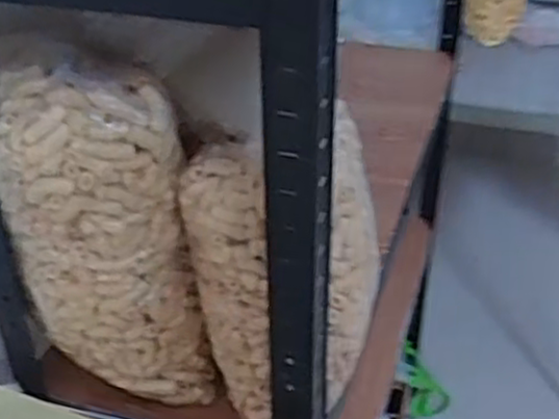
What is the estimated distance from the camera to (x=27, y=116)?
1.901ft

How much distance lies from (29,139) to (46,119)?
0.062 ft

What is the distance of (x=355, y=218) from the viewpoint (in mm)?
677

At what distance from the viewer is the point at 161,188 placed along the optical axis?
0.635 meters

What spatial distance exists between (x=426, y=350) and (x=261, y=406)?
3.582 ft

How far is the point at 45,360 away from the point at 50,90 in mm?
299

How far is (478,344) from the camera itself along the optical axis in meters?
1.785

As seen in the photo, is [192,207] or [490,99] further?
[490,99]

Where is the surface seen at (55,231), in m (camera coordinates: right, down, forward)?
(-0.176, 0.017, 0.626)

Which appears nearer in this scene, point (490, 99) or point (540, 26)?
point (490, 99)

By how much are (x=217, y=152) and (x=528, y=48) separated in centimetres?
119.3

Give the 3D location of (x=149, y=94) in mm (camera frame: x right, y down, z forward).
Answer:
(-100, -89, 612)

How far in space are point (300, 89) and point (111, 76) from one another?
0.608 ft

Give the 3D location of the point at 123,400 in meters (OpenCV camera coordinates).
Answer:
(-0.146, 0.179, 0.746)

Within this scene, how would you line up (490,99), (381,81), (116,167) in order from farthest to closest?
(490,99)
(381,81)
(116,167)

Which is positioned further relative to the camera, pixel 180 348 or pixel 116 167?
pixel 180 348

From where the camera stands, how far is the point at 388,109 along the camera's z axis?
4.178 feet

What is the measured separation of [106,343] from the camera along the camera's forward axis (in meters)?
0.693

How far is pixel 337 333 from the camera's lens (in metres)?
0.685

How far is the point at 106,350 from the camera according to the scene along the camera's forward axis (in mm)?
699

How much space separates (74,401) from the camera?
29.47 inches

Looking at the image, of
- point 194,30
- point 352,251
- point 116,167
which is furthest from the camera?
point 352,251

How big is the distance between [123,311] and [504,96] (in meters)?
1.006
